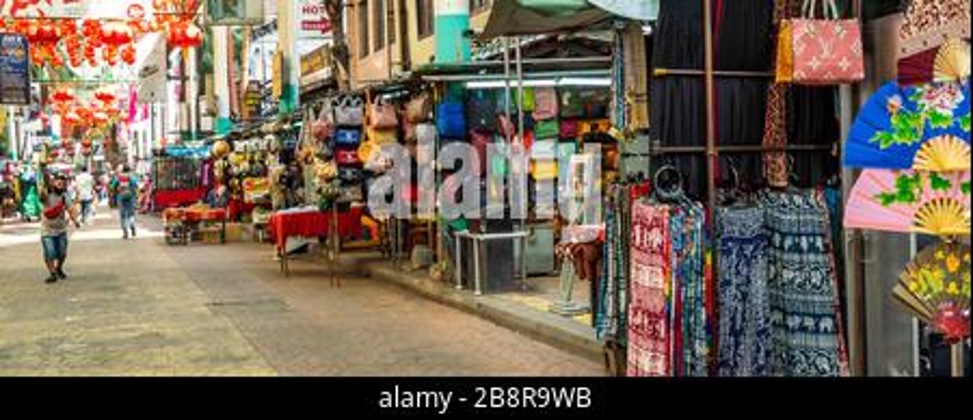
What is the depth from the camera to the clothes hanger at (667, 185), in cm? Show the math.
Edges: (670, 164), (670, 202)
Real span across the line of sight ≈ 25.7 cm
Span in pixels = 202 − 164 = 38 px
Focal length ≈ 1070 px
Depth = focal length × real span / span in pixels = 1070 × 25.7 / 38 = 723.7 cm
